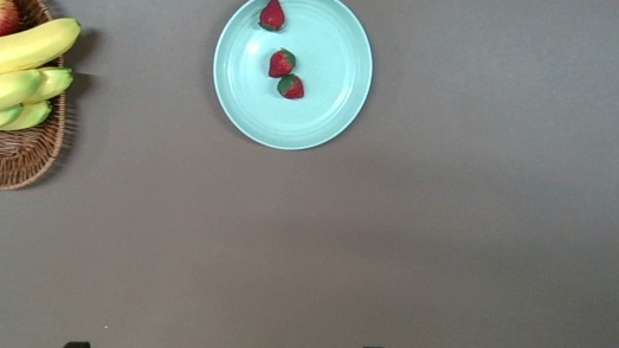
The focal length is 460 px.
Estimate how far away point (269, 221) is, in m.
0.657
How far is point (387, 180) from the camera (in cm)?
63.8
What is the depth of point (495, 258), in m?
0.670
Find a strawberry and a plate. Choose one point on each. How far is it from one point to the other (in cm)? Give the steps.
Strawberry: pixel (271, 17), depth ≈ 55.2 cm
Plate: pixel (327, 39), depth ≈ 58.5 cm
Offset in the image plane ≈ 7.4 cm
Depth offset = 58.5 - 55.2 = 3.3 cm
Distance = sqrt(offset in the image plane^2 + depth offset^2) = sqrt(7.4^2 + 3.3^2) = 8.1 cm
